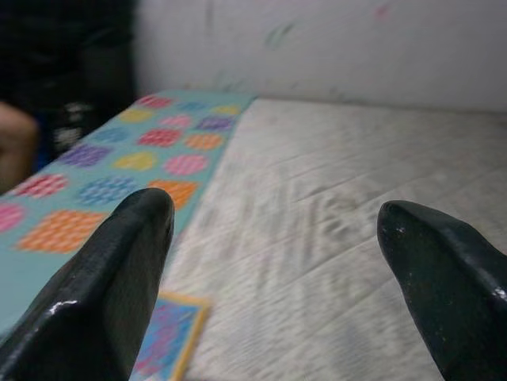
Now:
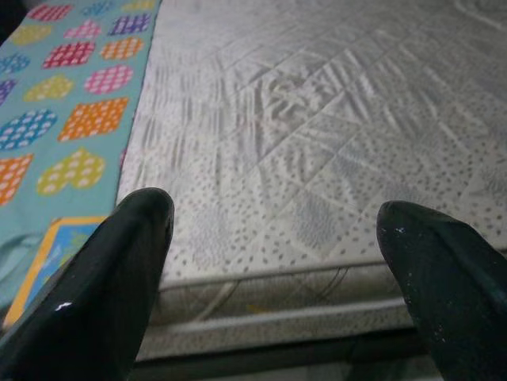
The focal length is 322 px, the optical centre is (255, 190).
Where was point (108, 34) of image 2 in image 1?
[195, 128]
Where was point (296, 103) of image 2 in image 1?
[349, 225]
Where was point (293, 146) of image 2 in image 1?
[340, 267]
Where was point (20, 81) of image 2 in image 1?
[114, 150]
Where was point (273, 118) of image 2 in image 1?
[324, 235]
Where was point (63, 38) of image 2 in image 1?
[159, 124]
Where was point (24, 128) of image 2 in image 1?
[105, 189]
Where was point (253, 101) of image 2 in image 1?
[308, 214]
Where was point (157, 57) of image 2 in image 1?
[230, 155]
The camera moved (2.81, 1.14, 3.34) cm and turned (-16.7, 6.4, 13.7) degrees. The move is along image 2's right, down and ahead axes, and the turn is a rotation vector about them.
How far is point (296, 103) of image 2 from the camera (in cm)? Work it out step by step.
Match in image 1: (349, 225)
Lens distortion: small
Without the rotation = (349, 225) rotated by (16.7, -6.4, -13.7) degrees = (307, 112)
Parallax in x = 307 - 296 = 11 px
Pixels from centre = 307 - 255 = 52 px
Depth = (focal length * move right - pixels from centre * move ahead) / parallax = (322 * 2.81 - 52 * 3.34) / 11 = (904.82 - 173.68) / 11 = 731.14 / 11 = 66.5 cm
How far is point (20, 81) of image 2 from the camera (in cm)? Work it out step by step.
Match in image 1: (114, 150)
Lens distortion: small
Without the rotation = (114, 150) rotated by (16.7, -6.4, -13.7) degrees = (39, 89)
Parallax in x = 39 - 20 = 19 px
Pixels from centre = 39 - 255 = -216 px
Depth = (focal length * move right - pixels from centre * move ahead) / parallax = (322 * 2.81 - (-216) * 3.34) / 19 = (904.82 - (-721.44)) / 19 = 1626.26 / 19 = 85.6 cm
